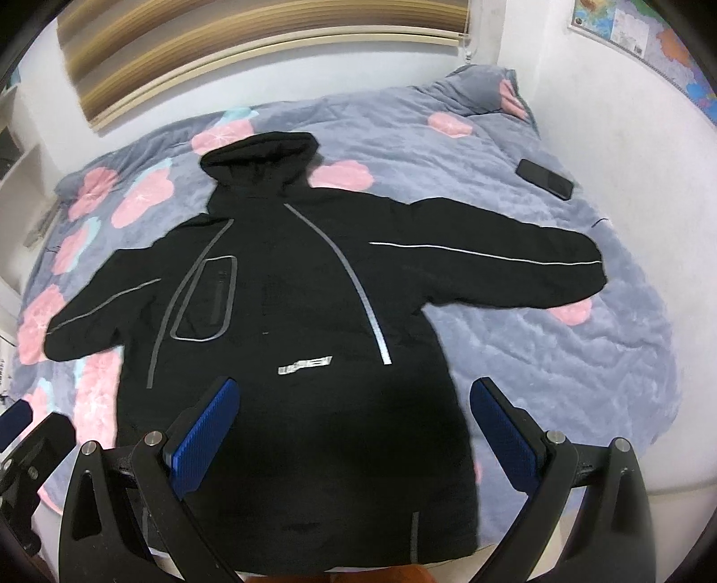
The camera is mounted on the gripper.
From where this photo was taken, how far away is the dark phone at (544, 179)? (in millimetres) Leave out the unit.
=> 541
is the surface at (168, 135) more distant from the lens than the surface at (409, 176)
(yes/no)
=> yes
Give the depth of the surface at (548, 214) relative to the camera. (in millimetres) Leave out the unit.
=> 500
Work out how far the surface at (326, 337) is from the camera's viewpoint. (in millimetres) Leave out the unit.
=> 370
